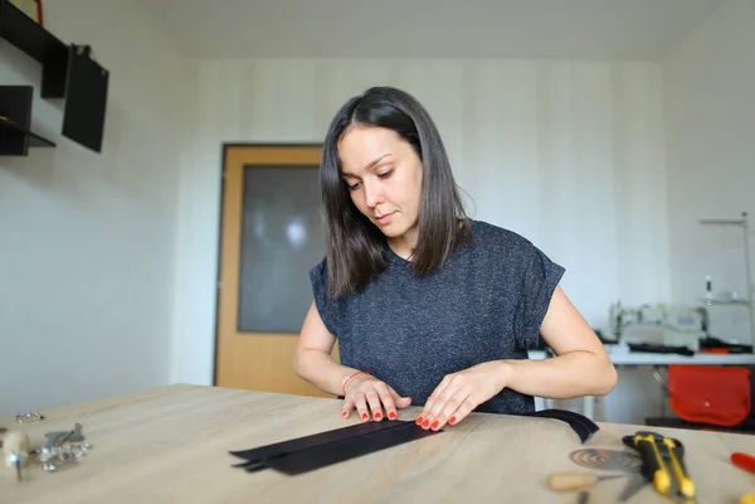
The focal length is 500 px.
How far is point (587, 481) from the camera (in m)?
0.508
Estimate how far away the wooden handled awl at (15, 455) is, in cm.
59.7
